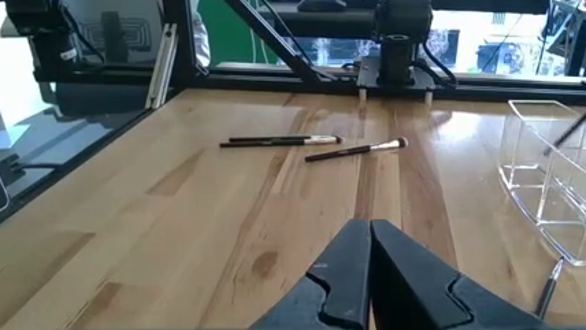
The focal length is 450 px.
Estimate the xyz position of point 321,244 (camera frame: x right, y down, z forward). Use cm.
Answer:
(2.4, 6.6, 37.0)

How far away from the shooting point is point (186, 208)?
0.426m

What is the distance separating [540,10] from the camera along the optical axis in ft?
3.348

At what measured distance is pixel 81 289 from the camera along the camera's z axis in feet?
1.093

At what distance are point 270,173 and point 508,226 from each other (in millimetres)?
244

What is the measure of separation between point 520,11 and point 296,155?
2.723ft

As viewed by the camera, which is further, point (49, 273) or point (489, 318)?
point (49, 273)

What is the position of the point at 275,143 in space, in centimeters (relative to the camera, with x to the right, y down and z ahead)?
(-2.0, -2.7, 55.5)

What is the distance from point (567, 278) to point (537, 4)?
925 millimetres

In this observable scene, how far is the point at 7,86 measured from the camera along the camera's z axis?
107.28 inches

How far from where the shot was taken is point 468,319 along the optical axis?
59 mm

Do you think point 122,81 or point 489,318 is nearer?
point 489,318

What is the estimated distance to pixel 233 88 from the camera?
0.759 m

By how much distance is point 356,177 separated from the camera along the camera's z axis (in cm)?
47.3

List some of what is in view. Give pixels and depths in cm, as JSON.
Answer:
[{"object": "holder", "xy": [585, 186], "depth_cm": 43.9}]

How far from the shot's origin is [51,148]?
535 mm

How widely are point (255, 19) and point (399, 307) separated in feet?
2.234

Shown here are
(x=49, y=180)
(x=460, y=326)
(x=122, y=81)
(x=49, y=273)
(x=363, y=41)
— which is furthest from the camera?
(x=363, y=41)
